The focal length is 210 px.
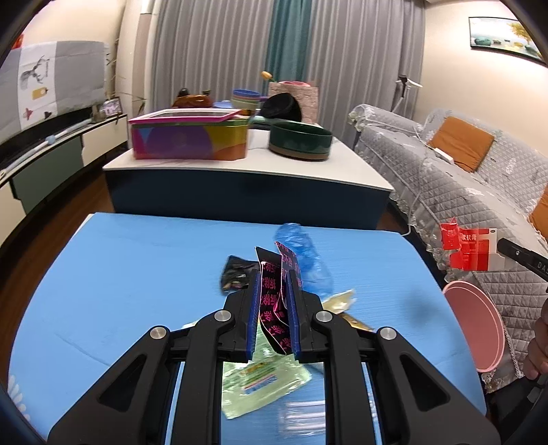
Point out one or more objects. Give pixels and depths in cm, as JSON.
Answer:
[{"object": "black wrapper", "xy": [236, 274], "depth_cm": 26.6}, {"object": "colourful box", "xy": [188, 137], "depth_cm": 33.3}, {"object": "dark green bowl", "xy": [299, 140], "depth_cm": 39.0}, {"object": "white-topped counter", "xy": [246, 168], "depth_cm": 34.5}, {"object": "blue table", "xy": [136, 260], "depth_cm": 27.5}]

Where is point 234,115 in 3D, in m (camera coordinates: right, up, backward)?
(-0.077, 0.203, -0.358)

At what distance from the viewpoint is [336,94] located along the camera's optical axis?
1804mm

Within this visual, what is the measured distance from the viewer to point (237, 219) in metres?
0.392

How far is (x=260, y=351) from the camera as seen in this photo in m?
0.199

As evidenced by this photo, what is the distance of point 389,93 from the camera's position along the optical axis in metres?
1.772

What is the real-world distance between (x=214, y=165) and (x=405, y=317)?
0.394m

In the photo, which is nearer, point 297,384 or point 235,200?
point 297,384

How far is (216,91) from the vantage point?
1754 millimetres

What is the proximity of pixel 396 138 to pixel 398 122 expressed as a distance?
530mm

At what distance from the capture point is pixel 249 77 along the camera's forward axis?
1.695 m

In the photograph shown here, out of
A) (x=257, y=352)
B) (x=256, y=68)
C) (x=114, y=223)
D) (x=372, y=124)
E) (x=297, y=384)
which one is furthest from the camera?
(x=256, y=68)

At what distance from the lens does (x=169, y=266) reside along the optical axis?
280mm

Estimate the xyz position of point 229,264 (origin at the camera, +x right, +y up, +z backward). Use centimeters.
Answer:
(-6.4, -5.8, -29.1)

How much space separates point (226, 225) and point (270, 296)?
0.280 m

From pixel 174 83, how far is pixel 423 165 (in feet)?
7.408

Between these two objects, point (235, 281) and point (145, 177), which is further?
point (145, 177)

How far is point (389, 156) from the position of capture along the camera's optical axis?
113.4cm
